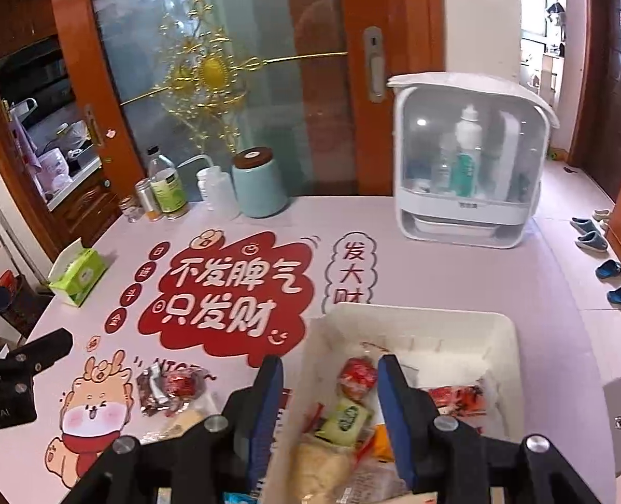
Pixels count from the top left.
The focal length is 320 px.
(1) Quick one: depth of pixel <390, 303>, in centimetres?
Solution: Roughly 45.9 cm from the viewpoint.
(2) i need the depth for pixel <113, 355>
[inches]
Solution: That's 17.9 in.
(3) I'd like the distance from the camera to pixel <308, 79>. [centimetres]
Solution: Around 58.9 cm.
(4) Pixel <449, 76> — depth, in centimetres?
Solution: Around 38.6 cm.
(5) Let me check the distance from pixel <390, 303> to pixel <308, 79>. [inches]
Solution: About 18.6 in, straight-line.
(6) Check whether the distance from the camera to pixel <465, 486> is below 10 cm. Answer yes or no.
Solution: yes
